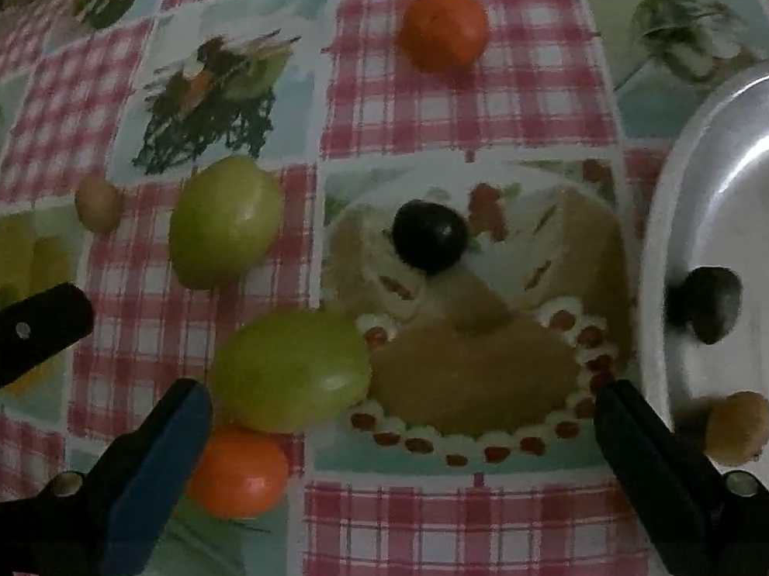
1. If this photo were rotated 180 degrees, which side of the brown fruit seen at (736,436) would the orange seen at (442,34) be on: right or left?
right
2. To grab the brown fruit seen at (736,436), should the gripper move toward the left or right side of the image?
right
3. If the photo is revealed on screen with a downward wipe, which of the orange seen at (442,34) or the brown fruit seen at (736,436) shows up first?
the orange
